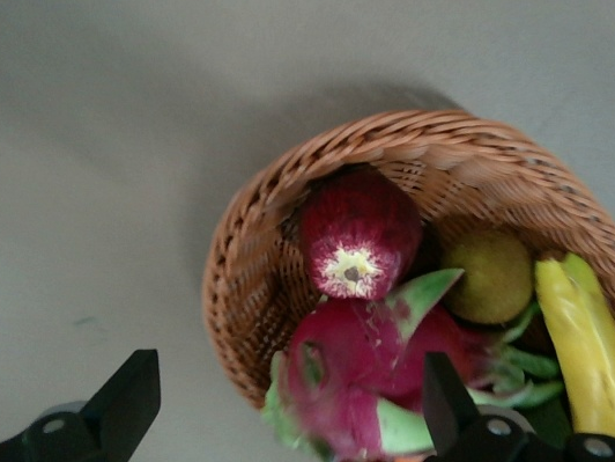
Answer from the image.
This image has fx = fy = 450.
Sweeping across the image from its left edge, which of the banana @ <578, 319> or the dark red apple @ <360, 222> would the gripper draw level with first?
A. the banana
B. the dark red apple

B. the dark red apple

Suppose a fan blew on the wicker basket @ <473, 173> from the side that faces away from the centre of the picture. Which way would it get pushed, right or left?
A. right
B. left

B. left

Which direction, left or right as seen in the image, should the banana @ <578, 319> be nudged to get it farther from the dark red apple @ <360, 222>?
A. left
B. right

B. right

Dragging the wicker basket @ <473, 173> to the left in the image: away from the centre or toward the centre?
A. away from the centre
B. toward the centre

B. toward the centre

